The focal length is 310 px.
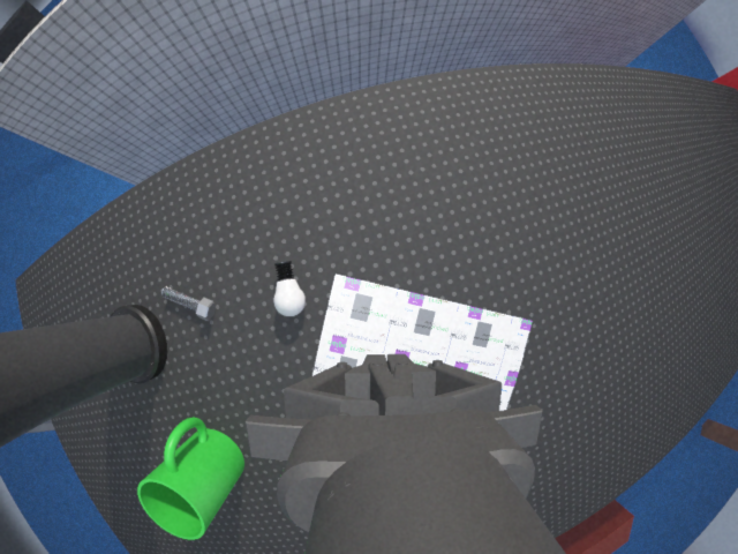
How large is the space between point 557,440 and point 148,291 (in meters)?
0.515

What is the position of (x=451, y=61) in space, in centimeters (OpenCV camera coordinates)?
(24.3, -63.3, 73.0)

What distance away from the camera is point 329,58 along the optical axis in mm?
599

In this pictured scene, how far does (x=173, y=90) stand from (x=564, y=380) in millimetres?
860

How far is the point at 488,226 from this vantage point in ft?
0.961

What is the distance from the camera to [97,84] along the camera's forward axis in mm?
344

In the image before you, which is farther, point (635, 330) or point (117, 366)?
point (635, 330)

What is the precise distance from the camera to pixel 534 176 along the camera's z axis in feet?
0.968

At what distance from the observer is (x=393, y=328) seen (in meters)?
0.289

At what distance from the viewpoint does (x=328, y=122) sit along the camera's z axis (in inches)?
11.48

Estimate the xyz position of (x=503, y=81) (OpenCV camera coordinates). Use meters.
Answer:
(0.163, -0.237, 0.296)

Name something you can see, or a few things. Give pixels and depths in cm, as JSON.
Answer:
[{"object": "bulb", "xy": [287, 291], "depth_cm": 26.3}, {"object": "bolt", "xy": [191, 302], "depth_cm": 27.2}, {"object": "mug", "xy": [191, 479], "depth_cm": 19.6}]

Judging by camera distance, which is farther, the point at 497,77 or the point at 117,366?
the point at 497,77

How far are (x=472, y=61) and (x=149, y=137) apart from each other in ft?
3.093

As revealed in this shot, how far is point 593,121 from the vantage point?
298 mm

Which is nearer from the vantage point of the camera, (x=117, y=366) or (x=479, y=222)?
(x=117, y=366)

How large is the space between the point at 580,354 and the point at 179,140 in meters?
0.971

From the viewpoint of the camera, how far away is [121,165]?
628 millimetres
